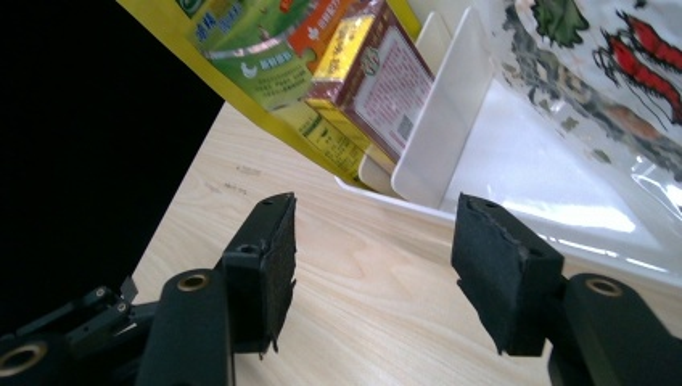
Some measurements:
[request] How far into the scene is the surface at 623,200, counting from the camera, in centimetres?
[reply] 18.1 centimetres
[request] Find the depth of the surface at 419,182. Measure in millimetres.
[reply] 218 millimetres
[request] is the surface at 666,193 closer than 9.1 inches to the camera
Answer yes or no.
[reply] yes
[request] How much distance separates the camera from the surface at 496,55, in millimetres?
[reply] 229 millimetres
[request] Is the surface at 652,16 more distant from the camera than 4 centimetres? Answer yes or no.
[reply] yes
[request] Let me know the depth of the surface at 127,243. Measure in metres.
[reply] 0.603 metres
